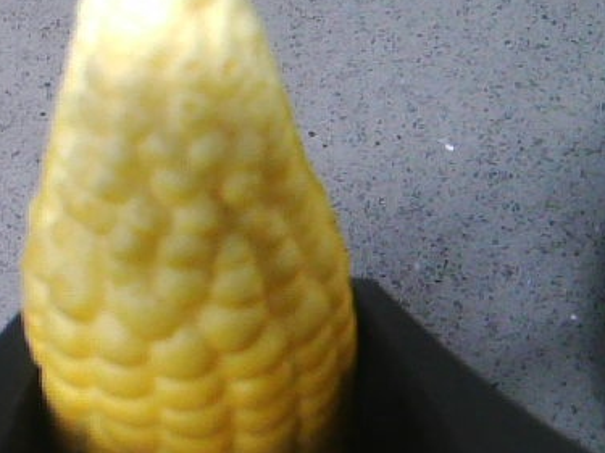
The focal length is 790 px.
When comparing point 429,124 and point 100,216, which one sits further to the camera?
point 429,124

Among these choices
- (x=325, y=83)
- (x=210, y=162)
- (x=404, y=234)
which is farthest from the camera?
(x=325, y=83)

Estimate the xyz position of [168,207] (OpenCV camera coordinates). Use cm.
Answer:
(-1.3, -0.2, 7.7)

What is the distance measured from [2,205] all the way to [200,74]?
344 mm

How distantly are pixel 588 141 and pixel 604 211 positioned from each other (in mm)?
34

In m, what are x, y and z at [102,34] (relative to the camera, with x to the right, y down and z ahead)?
(-0.019, -0.018, 0.074)

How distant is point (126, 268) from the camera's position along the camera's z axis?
79 mm

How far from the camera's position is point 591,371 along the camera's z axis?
1.164 ft

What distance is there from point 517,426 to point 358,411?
15 millimetres

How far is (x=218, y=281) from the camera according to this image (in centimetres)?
8.1

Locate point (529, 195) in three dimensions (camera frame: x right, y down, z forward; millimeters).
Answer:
(101, -15, 377)

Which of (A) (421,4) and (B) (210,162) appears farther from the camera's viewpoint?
(A) (421,4)

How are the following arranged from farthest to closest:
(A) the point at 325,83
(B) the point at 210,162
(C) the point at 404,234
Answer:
1. (A) the point at 325,83
2. (C) the point at 404,234
3. (B) the point at 210,162

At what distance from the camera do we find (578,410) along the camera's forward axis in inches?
13.79

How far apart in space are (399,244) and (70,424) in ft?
0.990

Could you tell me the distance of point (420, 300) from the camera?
36.6cm

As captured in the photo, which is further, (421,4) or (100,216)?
(421,4)

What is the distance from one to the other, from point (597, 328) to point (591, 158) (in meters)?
0.076

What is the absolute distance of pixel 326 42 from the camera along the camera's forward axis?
407 mm

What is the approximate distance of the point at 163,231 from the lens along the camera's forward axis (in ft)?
0.256

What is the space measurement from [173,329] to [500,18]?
0.362m

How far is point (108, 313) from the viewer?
0.082 metres

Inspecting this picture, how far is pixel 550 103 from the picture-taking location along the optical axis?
39.1 centimetres
